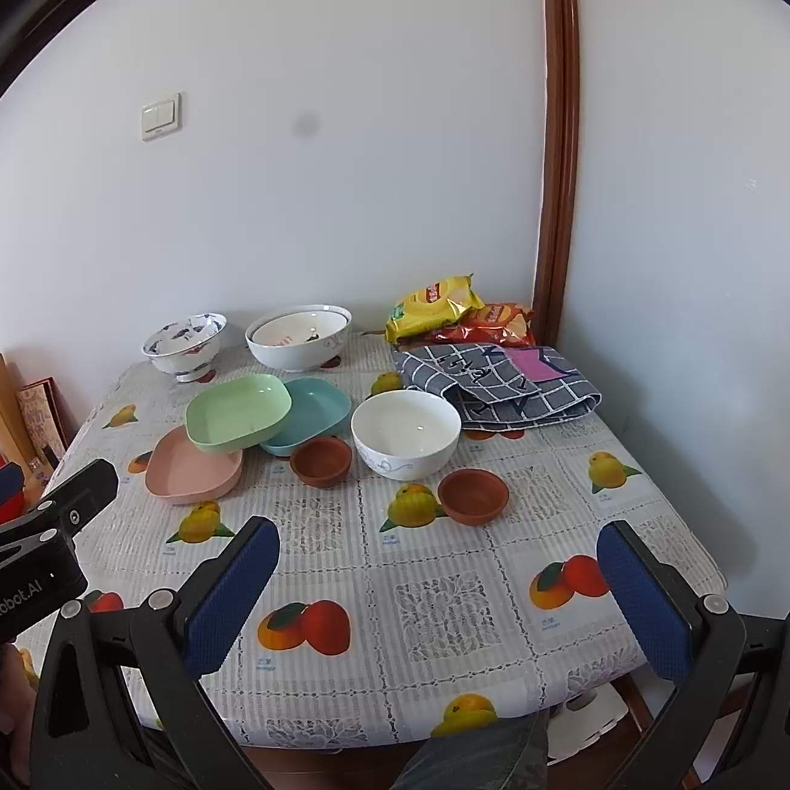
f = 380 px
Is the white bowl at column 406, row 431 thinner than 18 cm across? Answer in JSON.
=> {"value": true}
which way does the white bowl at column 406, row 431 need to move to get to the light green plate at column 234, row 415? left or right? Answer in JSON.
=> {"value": "left"}
